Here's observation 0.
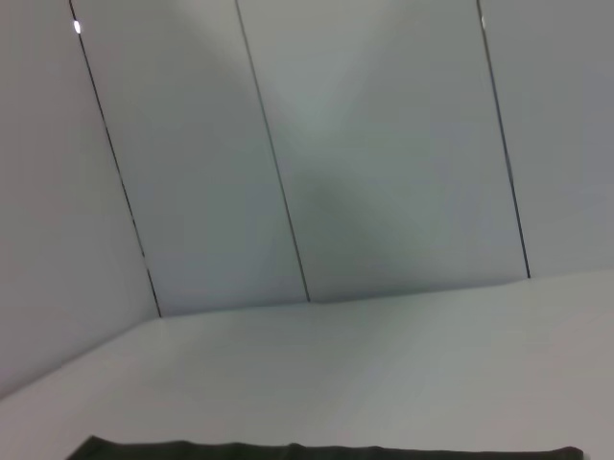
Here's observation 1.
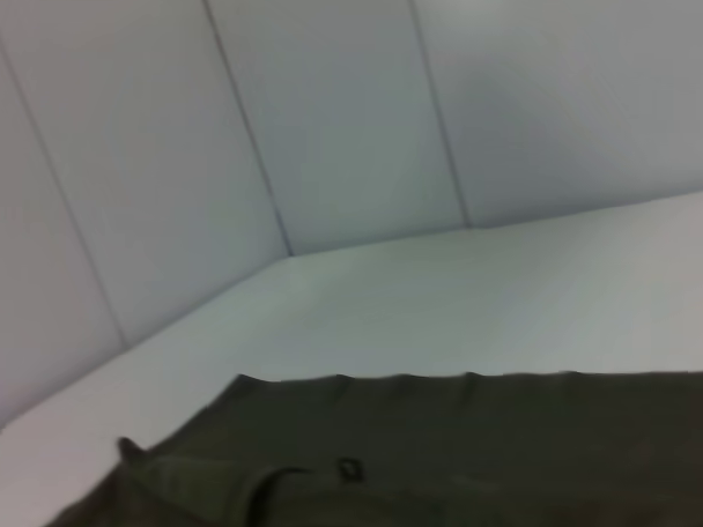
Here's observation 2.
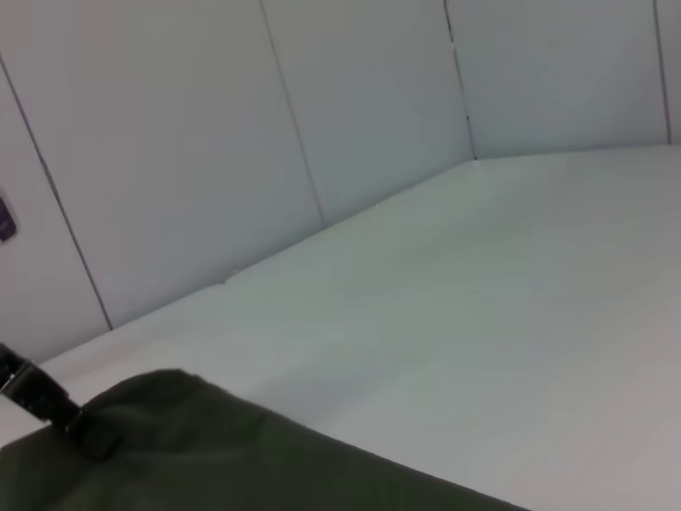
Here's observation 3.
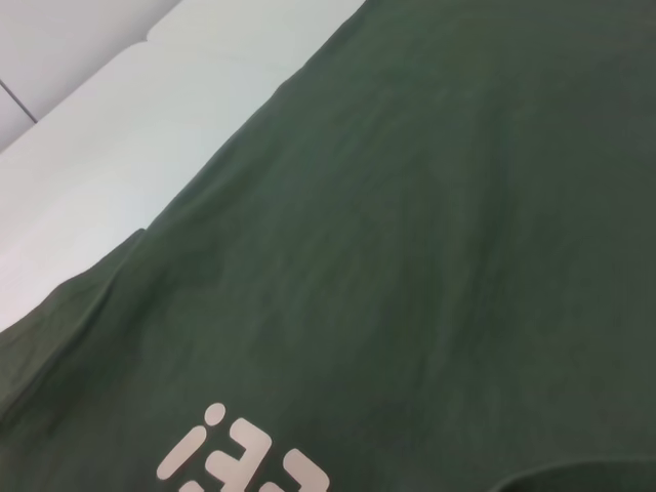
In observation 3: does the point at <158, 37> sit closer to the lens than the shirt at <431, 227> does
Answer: No.
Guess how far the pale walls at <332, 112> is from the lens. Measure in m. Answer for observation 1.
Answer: About 1.124 m.
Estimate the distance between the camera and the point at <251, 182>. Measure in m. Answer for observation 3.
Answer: About 0.496 m.
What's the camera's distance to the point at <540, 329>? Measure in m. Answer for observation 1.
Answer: About 0.638 m.
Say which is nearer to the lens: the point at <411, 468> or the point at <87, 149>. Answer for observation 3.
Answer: The point at <411, 468>.
